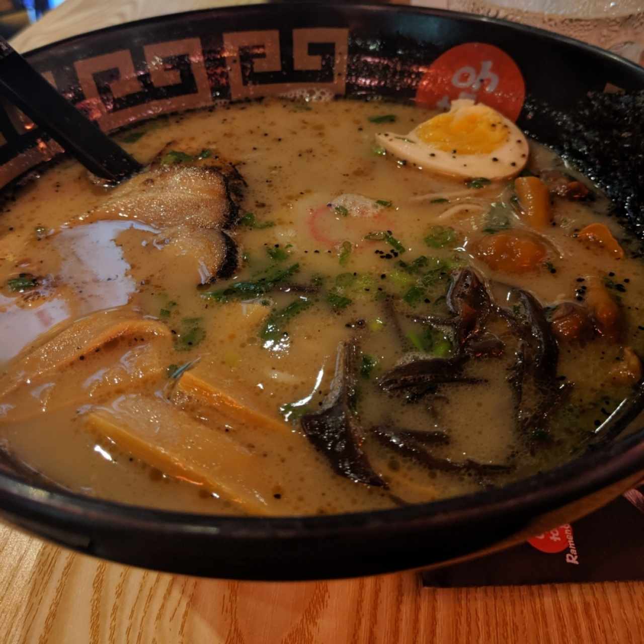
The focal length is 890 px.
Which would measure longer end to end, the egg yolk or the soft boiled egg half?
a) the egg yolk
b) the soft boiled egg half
b

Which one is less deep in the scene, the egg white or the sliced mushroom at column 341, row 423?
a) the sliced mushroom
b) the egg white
a

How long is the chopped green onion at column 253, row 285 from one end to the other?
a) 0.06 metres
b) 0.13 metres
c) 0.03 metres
c

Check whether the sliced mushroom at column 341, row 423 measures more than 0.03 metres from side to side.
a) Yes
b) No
b

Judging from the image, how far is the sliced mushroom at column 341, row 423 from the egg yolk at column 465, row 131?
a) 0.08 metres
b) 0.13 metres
b

